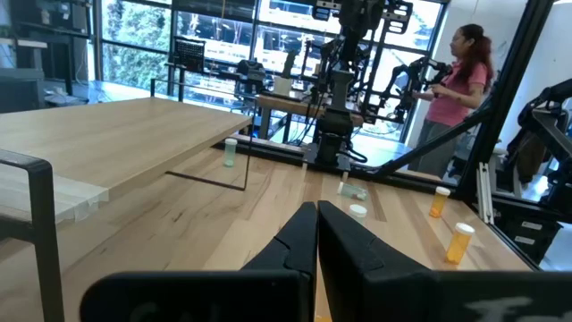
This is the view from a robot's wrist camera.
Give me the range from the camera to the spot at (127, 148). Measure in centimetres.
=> About 26 cm.
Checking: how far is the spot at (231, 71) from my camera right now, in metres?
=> About 4.02 m.
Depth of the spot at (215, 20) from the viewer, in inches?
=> About 153 in.
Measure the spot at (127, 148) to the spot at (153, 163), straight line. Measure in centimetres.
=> About 4 cm.
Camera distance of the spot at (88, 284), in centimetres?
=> About 29 cm.
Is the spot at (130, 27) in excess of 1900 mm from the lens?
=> Yes.
